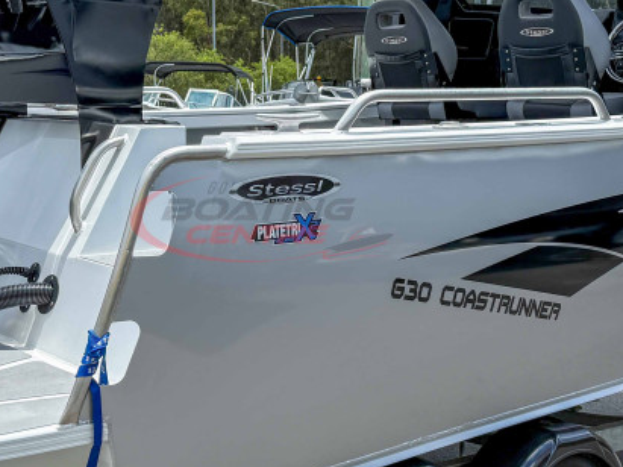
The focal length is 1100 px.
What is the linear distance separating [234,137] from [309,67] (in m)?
8.33

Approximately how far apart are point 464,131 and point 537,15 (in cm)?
162

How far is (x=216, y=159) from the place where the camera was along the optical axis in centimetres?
265

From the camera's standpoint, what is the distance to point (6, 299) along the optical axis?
3141mm

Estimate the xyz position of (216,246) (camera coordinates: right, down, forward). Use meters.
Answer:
(-0.23, 0.03, 2.69)

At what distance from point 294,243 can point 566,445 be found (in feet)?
4.77

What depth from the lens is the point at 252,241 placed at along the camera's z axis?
2766 millimetres

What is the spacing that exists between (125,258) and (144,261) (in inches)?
2.2

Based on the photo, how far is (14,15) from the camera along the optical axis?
11.0 ft

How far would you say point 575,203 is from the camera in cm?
361

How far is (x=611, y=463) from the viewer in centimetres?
392

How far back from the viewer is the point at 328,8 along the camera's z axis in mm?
9435

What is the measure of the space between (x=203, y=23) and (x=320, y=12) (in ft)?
157

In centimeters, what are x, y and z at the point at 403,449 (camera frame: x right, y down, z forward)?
(27, 64, 332)

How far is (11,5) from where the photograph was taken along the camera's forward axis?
329cm

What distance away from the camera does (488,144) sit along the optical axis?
3269 millimetres

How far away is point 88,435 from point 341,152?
3.17ft

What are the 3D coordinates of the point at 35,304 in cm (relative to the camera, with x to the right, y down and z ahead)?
(-81, 21, 320)
